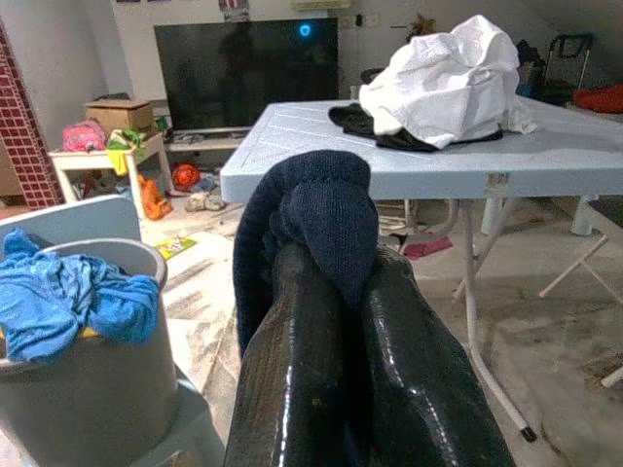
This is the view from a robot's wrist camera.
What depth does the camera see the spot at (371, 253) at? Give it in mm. Approx. 77 millimetres
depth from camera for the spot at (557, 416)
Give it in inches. Approx. 37.6 inches
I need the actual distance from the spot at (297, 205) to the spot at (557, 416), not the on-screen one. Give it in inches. Approx. 45.5 inches
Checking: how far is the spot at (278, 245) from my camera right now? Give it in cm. Approx. 9.7 centimetres
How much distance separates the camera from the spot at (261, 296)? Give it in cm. Approx. 11.3 centimetres
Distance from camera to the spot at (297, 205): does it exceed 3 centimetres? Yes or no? Yes
